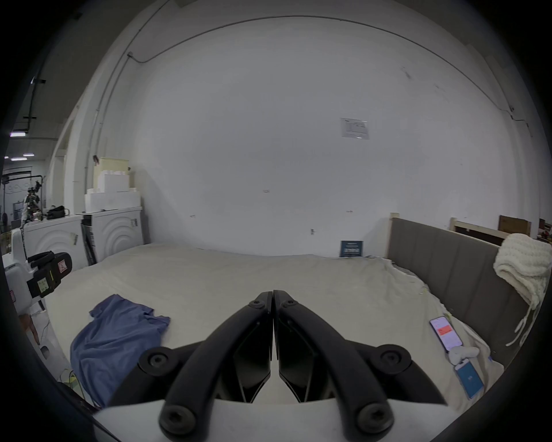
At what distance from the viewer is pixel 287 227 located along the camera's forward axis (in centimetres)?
118.0

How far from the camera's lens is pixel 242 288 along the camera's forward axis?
27.19 inches

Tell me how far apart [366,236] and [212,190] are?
1249 mm

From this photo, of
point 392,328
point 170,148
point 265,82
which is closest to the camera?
point 392,328

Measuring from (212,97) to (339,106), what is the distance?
108.5cm

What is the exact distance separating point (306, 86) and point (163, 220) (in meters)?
1.734

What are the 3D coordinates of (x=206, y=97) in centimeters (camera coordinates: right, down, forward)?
(-63.0, -111.4, 111.1)

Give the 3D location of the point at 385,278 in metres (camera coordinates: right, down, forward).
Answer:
(0.571, 0.297, 0.700)

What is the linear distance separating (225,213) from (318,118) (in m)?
1.014

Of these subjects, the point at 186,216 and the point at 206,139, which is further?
the point at 186,216

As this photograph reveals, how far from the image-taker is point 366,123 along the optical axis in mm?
992

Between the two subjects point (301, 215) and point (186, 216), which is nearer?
point (301, 215)

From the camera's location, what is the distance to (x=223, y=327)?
6.3 centimetres

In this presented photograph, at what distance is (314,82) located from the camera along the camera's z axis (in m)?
0.991

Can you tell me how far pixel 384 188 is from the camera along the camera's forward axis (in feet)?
3.428

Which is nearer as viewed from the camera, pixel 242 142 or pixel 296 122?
pixel 296 122

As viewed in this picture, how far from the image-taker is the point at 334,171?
108.6cm

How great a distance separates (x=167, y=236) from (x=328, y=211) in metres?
1.451

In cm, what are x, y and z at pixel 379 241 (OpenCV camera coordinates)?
(80.2, 15.7, 109.8)

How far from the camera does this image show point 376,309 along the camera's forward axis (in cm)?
49.1

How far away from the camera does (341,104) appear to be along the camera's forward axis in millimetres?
997

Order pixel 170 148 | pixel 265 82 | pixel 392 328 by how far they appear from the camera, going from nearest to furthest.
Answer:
pixel 392 328 → pixel 265 82 → pixel 170 148

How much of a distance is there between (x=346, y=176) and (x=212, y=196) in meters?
1.035
